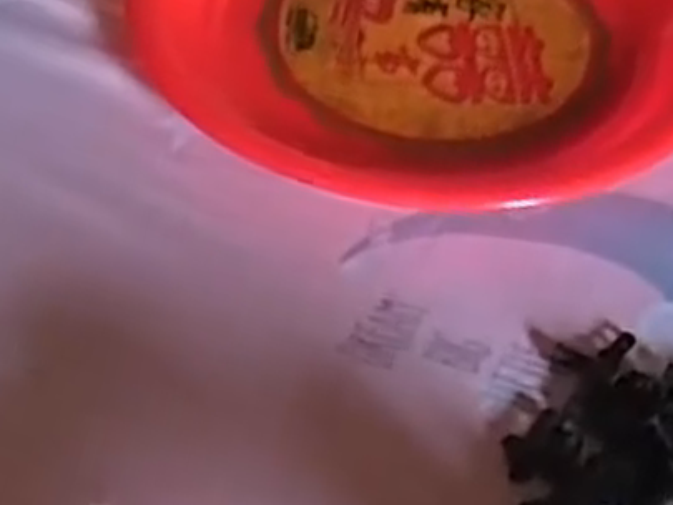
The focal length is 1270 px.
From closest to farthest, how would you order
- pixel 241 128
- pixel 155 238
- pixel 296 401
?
pixel 296 401, pixel 155 238, pixel 241 128

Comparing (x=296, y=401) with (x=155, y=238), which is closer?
(x=296, y=401)

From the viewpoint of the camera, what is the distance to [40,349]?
17.33 inches

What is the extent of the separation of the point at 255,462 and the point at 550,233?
0.15 meters

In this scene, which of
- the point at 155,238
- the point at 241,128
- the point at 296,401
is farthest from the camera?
the point at 241,128

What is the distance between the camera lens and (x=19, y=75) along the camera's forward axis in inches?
21.59

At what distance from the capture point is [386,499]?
410 millimetres

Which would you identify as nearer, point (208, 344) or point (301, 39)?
point (208, 344)

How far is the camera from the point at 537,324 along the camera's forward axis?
464mm

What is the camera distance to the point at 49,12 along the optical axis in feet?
1.94

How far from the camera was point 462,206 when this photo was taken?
50.7 cm

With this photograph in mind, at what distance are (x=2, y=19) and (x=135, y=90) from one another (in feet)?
0.27

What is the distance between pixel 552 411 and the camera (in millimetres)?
433

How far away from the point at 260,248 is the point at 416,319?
0.221 ft

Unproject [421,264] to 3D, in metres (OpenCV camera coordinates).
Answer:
(0.032, 0.005, 0.484)

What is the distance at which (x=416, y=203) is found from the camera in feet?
1.67

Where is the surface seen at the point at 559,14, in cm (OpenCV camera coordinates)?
(10.3, -11.0, 59.1)

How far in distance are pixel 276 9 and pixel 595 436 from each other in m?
0.26

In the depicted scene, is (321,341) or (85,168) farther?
(85,168)

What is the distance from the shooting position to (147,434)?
0.42m

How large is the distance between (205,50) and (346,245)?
12.6 cm

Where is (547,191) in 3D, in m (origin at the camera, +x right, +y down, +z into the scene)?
(0.085, -0.024, 0.511)

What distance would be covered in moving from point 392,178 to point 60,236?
0.440 feet
